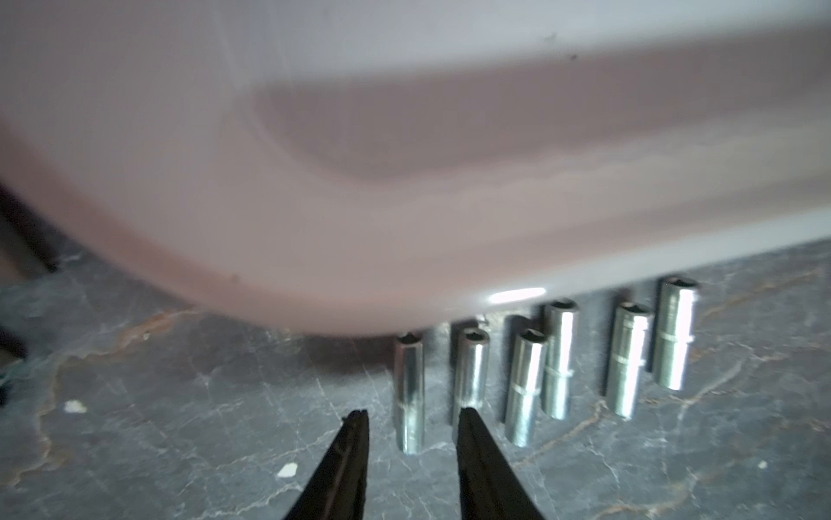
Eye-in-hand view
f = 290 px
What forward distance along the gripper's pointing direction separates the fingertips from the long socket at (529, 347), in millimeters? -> 24 millimeters
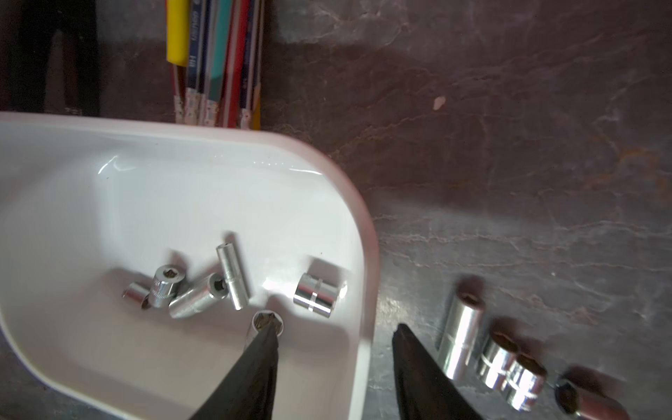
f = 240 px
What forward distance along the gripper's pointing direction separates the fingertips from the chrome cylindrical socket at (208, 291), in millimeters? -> 69 millimeters
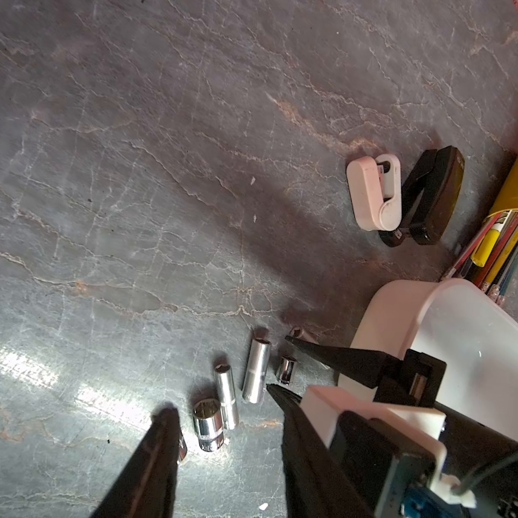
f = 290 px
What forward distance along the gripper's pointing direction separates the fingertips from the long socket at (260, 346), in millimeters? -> 131 millimeters
